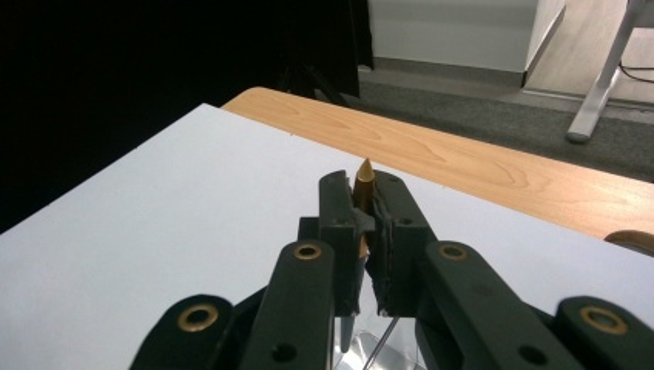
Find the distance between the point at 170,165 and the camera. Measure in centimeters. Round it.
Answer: 42cm.
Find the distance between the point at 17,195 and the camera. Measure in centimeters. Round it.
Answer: 79cm.
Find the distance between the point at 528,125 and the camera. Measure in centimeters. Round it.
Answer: 135cm.
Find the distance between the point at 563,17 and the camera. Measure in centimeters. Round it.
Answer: 190cm.
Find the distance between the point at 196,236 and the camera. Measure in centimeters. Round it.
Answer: 33cm.
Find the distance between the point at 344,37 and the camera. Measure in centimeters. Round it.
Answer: 128cm.
